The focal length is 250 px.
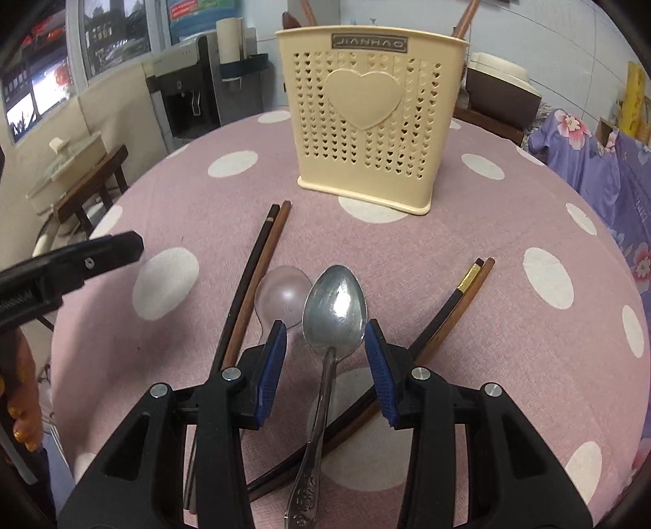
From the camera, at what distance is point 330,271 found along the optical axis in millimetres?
149

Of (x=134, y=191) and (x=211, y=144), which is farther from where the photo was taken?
(x=211, y=144)

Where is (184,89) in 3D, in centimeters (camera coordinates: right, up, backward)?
(-50.7, 62.6, -63.3)

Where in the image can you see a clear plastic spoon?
[283, 295]

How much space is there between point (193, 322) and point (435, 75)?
23.3 cm

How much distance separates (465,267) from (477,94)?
622mm

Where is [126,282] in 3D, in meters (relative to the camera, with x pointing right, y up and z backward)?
(-0.178, -0.018, -0.171)

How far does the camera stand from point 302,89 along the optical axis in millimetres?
162

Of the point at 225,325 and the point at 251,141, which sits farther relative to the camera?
the point at 251,141

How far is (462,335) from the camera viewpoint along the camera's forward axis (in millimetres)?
137

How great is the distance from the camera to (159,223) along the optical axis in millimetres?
221

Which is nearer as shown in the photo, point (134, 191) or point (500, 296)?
point (500, 296)

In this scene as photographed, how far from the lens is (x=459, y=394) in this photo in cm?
6.9

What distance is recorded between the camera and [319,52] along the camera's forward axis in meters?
0.13

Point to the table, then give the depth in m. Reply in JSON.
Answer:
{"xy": [162, 203], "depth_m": 0.246}

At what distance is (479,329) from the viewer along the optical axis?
138 millimetres

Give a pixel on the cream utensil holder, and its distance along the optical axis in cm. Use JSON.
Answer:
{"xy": [366, 122], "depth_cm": 16.6}

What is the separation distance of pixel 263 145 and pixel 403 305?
0.29 metres

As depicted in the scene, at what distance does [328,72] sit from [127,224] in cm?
27.1

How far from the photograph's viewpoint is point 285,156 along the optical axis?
0.29m

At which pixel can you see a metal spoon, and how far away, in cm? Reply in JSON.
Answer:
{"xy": [333, 309], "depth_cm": 13.5}
